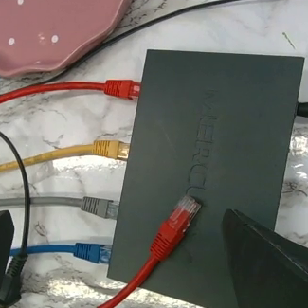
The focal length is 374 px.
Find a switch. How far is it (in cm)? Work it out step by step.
Pixel: (213, 168)
Opposite edges: (182, 299), (226, 53)
Apparent span = sqrt((226 - 182)^2 + (299 - 53)^2) = 250 px
Physical span ≈ 15.6 cm
Distance from the camera = focal length * physical span / apparent span = 374 * 15.6 / 250 = 23.3 cm
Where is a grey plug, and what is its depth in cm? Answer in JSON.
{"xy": [99, 208], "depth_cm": 26.7}
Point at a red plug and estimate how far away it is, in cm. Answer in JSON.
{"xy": [121, 88], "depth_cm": 26.6}
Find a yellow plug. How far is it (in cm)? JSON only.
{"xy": [109, 150], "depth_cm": 26.8}
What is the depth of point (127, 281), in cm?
24.6
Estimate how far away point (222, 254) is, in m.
0.224
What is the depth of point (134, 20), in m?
0.284
